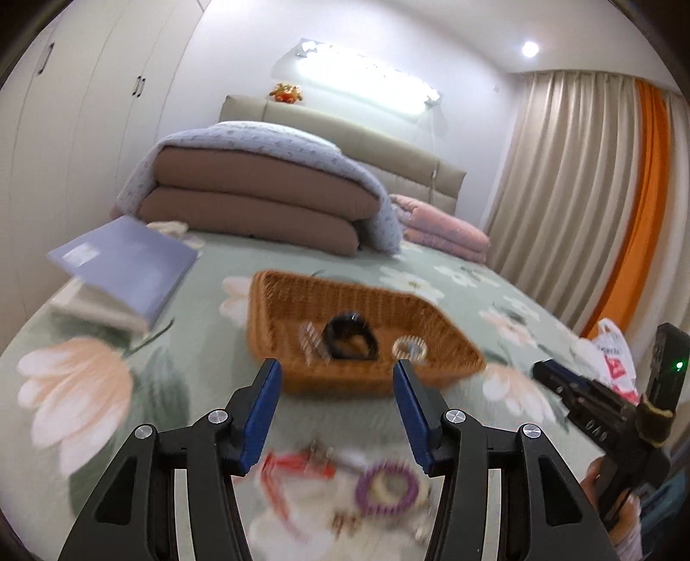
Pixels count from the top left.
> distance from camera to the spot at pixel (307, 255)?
Approximately 65.9 centimeters
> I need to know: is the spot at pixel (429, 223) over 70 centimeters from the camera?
Yes
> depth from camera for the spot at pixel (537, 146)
Approximately 145.3 centimeters
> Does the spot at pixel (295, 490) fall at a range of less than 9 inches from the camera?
Yes
